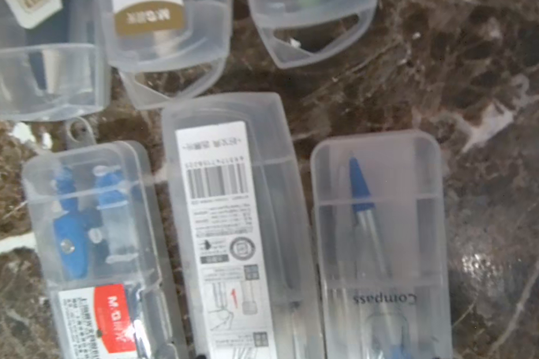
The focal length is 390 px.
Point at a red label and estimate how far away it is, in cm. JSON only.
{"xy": [109, 298], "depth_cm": 14.0}
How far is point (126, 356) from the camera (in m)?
0.141
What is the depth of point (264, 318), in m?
0.133
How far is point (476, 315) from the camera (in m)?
0.142
